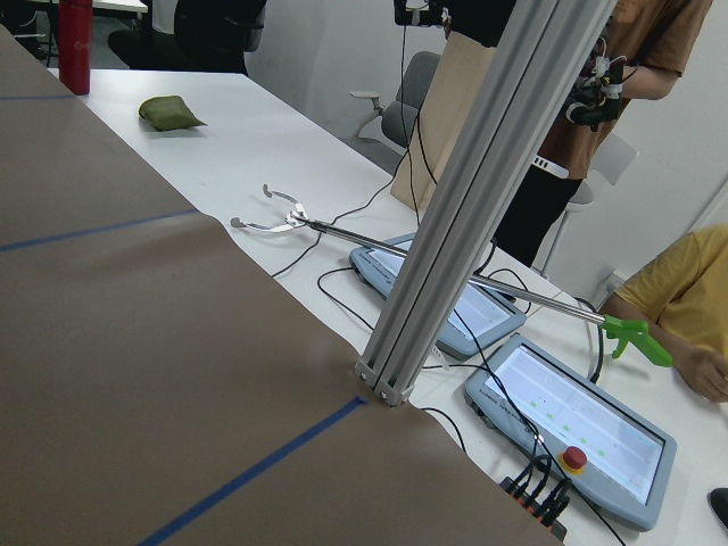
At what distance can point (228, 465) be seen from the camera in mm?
483

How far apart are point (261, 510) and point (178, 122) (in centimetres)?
99.5

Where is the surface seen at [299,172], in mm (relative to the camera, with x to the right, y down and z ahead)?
(-156, -235, 1251)

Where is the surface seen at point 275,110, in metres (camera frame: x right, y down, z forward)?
(-0.260, -0.465, 1.525)

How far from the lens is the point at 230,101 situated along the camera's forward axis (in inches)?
57.87

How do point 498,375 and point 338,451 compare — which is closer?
point 338,451

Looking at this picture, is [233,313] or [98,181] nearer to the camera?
[233,313]

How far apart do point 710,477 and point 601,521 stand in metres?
0.282

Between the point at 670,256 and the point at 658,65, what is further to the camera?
the point at 658,65

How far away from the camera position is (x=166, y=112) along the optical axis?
120.2cm

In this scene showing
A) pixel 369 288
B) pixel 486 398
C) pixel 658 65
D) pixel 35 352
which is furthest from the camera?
pixel 658 65

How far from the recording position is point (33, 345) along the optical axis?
1.713ft

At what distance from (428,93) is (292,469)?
924mm

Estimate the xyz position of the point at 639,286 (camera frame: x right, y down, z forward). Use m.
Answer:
(0.612, 0.033, 1.172)

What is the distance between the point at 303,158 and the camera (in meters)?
1.323

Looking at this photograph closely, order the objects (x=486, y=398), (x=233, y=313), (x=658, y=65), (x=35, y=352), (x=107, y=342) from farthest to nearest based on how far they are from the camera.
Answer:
1. (x=658, y=65)
2. (x=486, y=398)
3. (x=233, y=313)
4. (x=107, y=342)
5. (x=35, y=352)

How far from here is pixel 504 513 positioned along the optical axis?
0.535m

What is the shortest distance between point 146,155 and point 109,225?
43.3cm

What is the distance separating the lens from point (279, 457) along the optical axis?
0.506 m

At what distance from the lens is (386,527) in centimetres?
48.3

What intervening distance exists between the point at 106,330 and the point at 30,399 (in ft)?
0.353

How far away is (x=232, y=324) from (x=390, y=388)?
20.4 cm

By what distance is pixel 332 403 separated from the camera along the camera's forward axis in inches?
22.81
